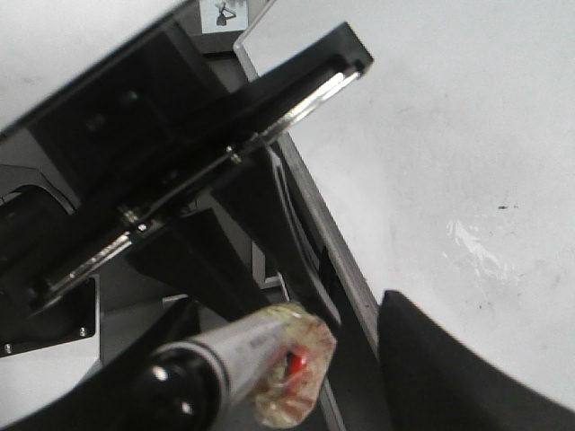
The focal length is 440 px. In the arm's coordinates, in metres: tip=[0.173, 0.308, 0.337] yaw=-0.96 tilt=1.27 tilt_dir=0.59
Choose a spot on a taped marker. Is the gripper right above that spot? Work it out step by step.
Taped marker: at (252, 346)
Spot straight below the gripper: (293, 325)
Gap right in the picture ≈ -0.010 m
Gap up in the picture ≈ -0.021 m
Picture right, in the arm's axes = (cos(yaw), sin(yaw)) = (cos(-0.96), sin(-0.96)) = (0.574, -0.819)
Picture up, in the arm's axes = (-sin(yaw), cos(yaw)) = (0.819, 0.574)
Move = gap right × picture right + gap up × picture up = -0.010 × (0.574, -0.819) + (-0.021) × (0.819, 0.574) = (-0.023, -0.004) m
Target = tip + move = (0.173, 0.308) + (-0.023, -0.004) = (0.150, 0.304) m
Distance to move = √((-0.023)² + (-0.004)²) = 0.023 m
Lined up (within 0.02 m)? 0.023 ≥ 0.02, so no
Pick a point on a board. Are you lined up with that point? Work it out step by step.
Board: at (467, 136)
Spot straight below the gripper: (293, 325)
Gap right in the picture ≈ 0.158 m
Gap up in the picture ≈ 0.257 m
Picture right, in the arm's axes = (cos(yaw), sin(yaw)) = (cos(-0.96), sin(-0.96)) = (0.574, -0.819)
Picture up, in the arm's axes = (-sin(yaw), cos(yaw)) = (0.819, 0.574)
Move = gap right × picture right + gap up × picture up = 0.158 × (0.574, -0.819) + 0.257 × (0.819, 0.574) = (0.301, 0.018) m
Target = tip + move = (0.173, 0.308) + (0.301, 0.018) = (0.474, 0.326) m
Distance to move = √(0.301² + 0.018²) = 0.302 m
Lined up (within 0.02 m)? 0.302 ≥ 0.02, so no
